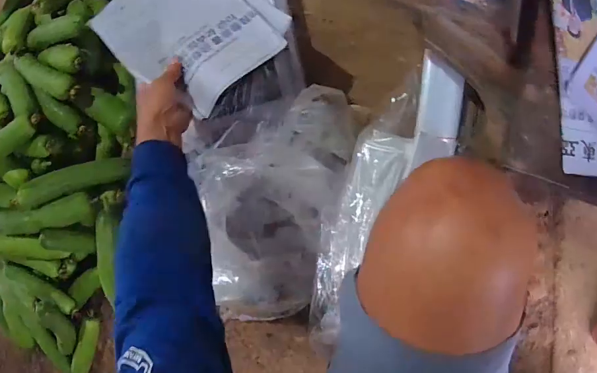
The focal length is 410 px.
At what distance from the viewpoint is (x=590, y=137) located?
16.23 inches

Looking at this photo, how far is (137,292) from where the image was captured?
0.339 m

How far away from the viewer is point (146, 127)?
0.496 meters

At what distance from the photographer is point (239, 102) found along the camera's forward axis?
0.644 meters

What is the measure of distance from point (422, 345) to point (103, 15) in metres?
0.662

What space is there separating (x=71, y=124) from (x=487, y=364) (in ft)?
2.482

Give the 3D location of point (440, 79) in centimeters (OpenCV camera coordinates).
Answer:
(22.5, -18.2, 62.3)

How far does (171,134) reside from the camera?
51.2 cm

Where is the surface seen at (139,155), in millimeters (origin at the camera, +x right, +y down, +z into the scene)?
(-195, -43, 471)

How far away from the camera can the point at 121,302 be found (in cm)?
34.5

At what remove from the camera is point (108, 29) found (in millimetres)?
573

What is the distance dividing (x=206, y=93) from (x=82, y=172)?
0.326m

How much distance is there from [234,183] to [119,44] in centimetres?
29.7

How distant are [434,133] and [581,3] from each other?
12.61 inches

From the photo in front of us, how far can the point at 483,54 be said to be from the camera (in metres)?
0.482

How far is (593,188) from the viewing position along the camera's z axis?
43.2cm

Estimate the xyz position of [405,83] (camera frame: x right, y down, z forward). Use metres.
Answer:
(0.170, -0.174, 0.642)
